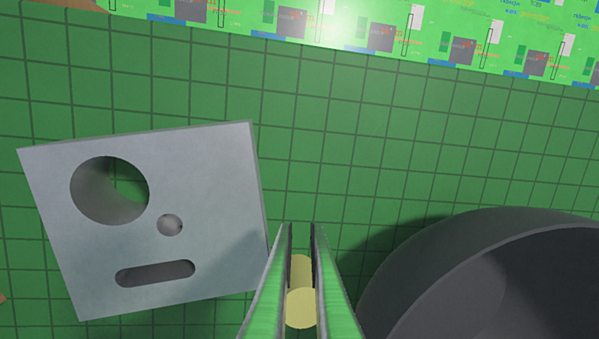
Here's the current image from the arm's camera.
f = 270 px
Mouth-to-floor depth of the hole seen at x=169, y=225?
roughly 1.6 centimetres
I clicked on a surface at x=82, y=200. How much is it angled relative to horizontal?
roughly 90 deg
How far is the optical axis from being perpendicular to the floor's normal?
roughly 75 deg
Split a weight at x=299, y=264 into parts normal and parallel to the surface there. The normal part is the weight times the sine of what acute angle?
roughly 0 deg
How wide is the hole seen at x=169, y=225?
roughly 1.5 centimetres
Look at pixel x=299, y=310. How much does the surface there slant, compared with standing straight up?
roughly 90 deg
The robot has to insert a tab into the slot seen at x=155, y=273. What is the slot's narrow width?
roughly 1.4 centimetres
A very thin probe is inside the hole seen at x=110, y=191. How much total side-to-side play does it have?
roughly 4.3 centimetres
